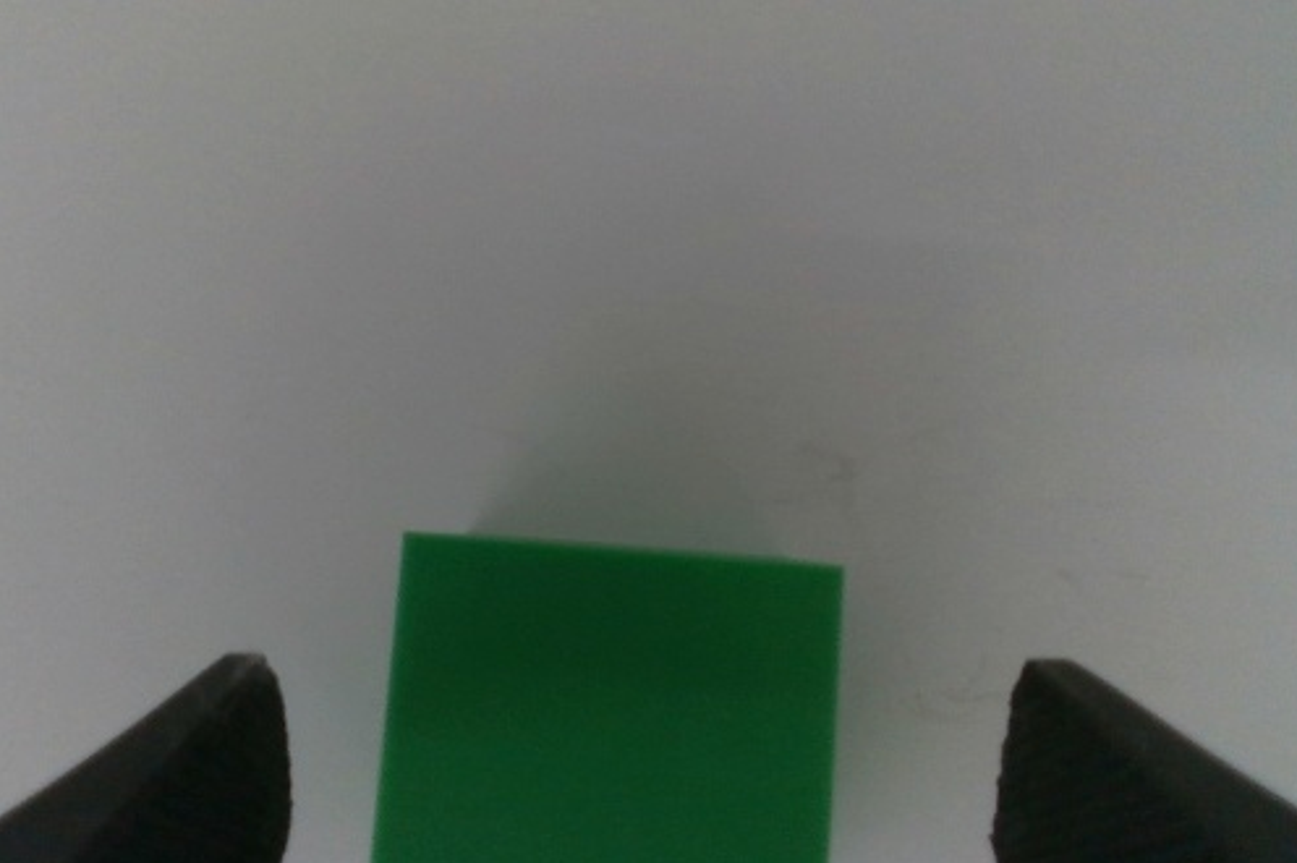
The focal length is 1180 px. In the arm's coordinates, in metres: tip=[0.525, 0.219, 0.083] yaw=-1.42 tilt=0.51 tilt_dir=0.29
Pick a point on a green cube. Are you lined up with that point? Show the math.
Green cube: at (615, 715)
Going straight down, the gripper lands at: (650, 718)
Gap right in the picture ≈ -0.004 m
Gap up in the picture ≈ 0.001 m
Picture right, in the arm's axes = (cos(yaw), sin(yaw)) = (cos(-1.42), sin(-1.42)) = (0.150, -0.989)
Picture up, in the arm's axes = (-sin(yaw), cos(yaw)) = (0.989, 0.150)
Move = gap right × picture right + gap up × picture up = -0.004 × (0.150, -0.989) + 0.001 × (0.989, 0.150) = (0.000, 0.004) m
Goal = tip + move = (0.525, 0.219) + (0.000, 0.004) = (0.525, 0.223) m
Distance to move = √(0.000² + 0.004²) = 0.004 m
Lined up (within 0.02 m)? 0.004 < 0.02, so yes
